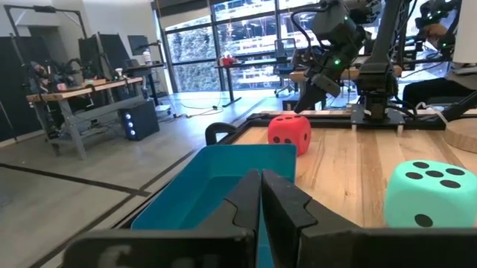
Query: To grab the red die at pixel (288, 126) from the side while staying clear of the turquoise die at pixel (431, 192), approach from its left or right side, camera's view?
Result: left
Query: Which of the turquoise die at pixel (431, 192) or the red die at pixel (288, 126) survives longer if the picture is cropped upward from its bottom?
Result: the red die
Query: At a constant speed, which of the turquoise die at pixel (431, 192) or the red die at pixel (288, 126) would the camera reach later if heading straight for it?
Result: the red die
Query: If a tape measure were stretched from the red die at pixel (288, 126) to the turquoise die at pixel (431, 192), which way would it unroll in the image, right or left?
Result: right
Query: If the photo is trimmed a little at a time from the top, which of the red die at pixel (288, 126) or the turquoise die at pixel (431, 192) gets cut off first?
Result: the red die
